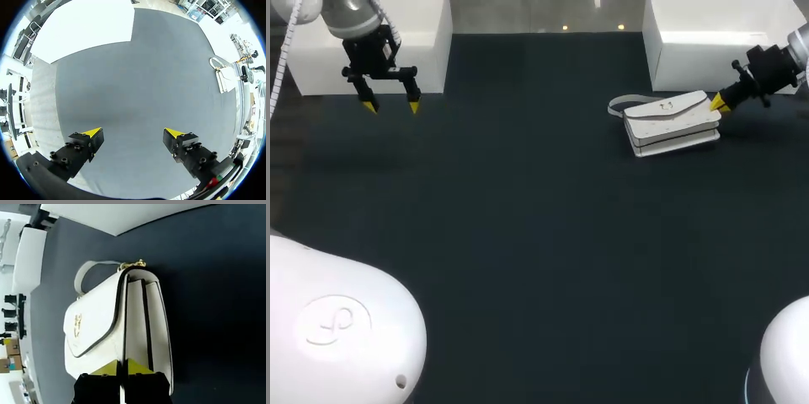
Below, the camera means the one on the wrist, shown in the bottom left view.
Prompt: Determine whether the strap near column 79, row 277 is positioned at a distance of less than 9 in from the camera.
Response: No

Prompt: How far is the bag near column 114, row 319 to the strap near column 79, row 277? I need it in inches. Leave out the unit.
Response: 8.8

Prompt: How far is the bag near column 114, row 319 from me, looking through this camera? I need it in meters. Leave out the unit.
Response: 0.132

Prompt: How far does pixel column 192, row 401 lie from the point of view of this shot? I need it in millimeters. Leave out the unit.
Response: 143

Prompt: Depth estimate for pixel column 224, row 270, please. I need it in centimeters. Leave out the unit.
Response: 13.3

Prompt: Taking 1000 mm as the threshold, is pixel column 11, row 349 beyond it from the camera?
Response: Yes

